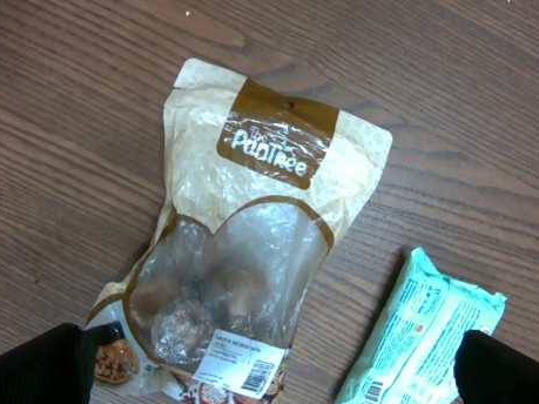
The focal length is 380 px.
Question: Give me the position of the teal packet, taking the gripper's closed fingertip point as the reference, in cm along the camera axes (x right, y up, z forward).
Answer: (9.0, -8.9, 16.7)

